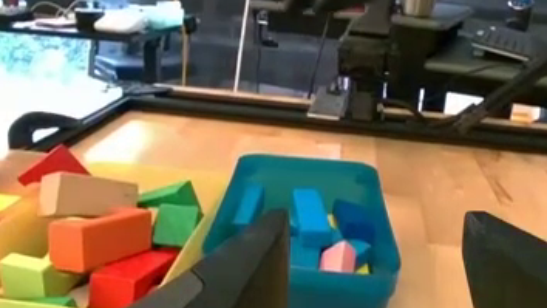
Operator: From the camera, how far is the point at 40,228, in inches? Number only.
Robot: 14.9
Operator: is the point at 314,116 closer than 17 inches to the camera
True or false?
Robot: false
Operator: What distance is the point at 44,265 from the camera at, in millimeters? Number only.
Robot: 310
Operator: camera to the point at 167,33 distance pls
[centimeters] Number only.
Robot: 232.9
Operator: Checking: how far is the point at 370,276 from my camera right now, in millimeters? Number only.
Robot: 298
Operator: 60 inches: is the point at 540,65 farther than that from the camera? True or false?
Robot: false
